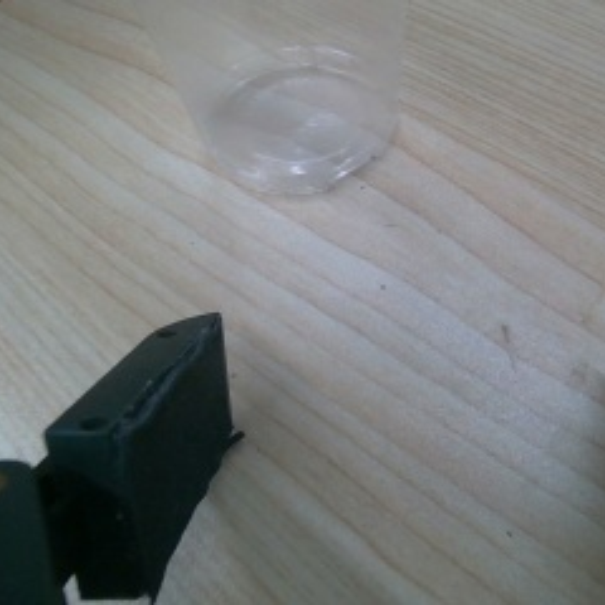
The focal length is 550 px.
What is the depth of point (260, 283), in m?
0.119
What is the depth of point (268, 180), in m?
0.128
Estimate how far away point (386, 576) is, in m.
0.090
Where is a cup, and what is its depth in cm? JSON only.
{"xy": [286, 66], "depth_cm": 11.5}
